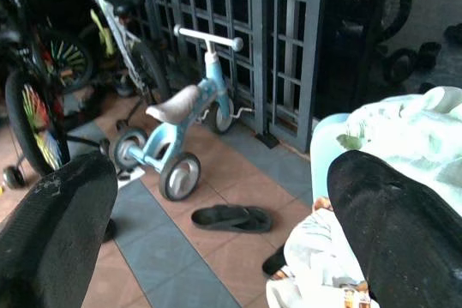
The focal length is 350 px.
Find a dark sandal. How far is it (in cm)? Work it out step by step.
Pixel: (234, 218)
Edges: (192, 215), (271, 221)
Span in pixels = sqrt((271 - 192)**2 + (221 - 215)**2) = 79 px
Physical span ~ 25.2 cm
Distance = focal length * physical span / span in pixels = 350 * 25.2 / 79 = 111.6 cm
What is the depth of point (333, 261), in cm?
26.7
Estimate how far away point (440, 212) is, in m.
0.066
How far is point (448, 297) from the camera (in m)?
0.060
